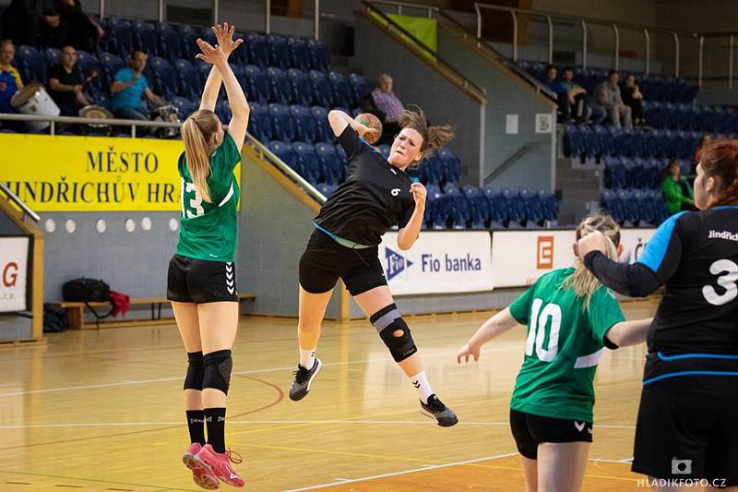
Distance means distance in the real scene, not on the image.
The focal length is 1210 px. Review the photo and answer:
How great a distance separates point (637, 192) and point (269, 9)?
800 centimetres

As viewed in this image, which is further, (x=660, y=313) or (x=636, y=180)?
(x=636, y=180)

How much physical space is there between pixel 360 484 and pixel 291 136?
13.3 m

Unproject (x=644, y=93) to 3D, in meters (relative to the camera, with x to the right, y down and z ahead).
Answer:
(6.41, -3.54, 28.12)

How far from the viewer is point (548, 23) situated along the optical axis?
2662cm

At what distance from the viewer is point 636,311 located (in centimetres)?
2005

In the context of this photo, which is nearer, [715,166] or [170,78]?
[715,166]

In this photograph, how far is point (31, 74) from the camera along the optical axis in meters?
17.4

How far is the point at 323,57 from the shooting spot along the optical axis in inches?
875

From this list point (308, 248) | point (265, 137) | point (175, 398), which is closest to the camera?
point (308, 248)

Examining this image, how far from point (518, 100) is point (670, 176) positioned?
10.7ft

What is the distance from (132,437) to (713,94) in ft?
77.1

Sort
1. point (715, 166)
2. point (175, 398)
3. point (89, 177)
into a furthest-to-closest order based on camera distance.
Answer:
point (89, 177), point (175, 398), point (715, 166)

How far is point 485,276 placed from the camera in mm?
19766

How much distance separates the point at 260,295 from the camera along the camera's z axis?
60.0 feet

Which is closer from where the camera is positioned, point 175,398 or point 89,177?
point 175,398

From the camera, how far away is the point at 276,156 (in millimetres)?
18531

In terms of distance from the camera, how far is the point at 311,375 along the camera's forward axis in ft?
27.8

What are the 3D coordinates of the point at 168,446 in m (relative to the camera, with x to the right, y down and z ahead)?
(-1.37, 1.36, 8.22)

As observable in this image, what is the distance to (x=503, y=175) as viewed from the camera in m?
23.4

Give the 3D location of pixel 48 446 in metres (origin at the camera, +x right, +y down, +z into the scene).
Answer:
(-2.16, 1.35, 8.15)

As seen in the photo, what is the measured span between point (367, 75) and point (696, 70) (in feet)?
33.2

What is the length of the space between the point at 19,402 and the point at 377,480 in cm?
432
